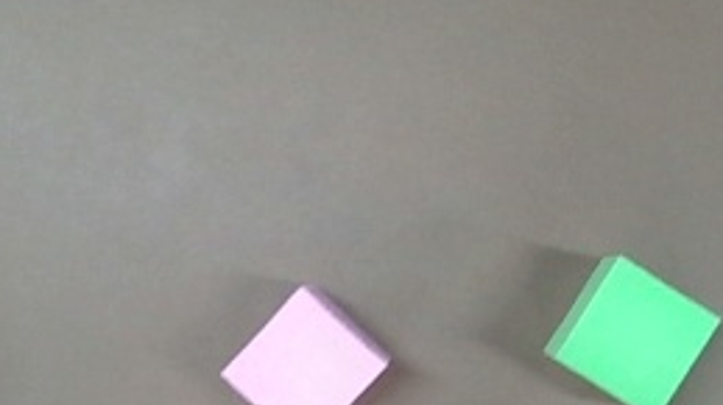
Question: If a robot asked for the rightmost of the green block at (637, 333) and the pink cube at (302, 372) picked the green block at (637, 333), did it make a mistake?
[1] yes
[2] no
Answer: [2] no

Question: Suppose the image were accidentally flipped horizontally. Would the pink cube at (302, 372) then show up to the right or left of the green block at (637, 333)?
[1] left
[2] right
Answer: [2] right

